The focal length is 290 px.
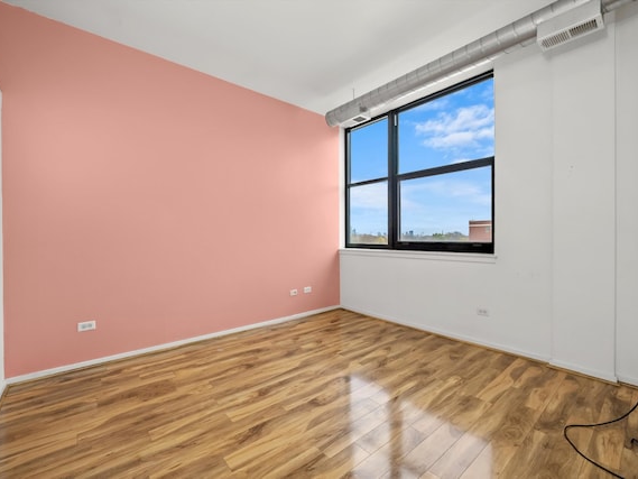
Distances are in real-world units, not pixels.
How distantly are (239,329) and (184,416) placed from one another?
5.97ft

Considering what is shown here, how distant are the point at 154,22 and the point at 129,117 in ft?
3.08

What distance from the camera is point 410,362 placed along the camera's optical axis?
9.43 feet

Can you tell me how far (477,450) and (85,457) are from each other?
2.28 meters

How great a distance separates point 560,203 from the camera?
2656mm

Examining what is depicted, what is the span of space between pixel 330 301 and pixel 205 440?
3248 millimetres

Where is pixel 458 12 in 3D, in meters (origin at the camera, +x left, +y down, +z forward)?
(-1.26, -2.04, 2.59)

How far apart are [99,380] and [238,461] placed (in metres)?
1.78

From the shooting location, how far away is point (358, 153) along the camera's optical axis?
5.11 m

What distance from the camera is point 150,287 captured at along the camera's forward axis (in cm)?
326

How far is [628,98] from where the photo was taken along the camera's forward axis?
234 centimetres

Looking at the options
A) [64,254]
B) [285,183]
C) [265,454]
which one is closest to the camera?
[265,454]

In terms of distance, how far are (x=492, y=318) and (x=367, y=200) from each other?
2592 mm

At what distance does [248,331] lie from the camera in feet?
12.9

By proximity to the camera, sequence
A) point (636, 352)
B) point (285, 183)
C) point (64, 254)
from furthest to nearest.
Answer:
point (285, 183)
point (64, 254)
point (636, 352)

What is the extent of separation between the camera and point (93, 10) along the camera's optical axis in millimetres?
2610

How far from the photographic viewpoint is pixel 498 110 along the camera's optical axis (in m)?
3.13

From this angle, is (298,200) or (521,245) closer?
(521,245)

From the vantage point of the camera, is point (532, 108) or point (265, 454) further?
point (532, 108)

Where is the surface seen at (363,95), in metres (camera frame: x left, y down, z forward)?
(-0.60, -1.91, 3.86)

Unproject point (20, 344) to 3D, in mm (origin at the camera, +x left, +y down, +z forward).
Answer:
(2611, 923, 2610)

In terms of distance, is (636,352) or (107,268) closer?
(636,352)

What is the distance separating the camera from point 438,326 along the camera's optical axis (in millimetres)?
3668
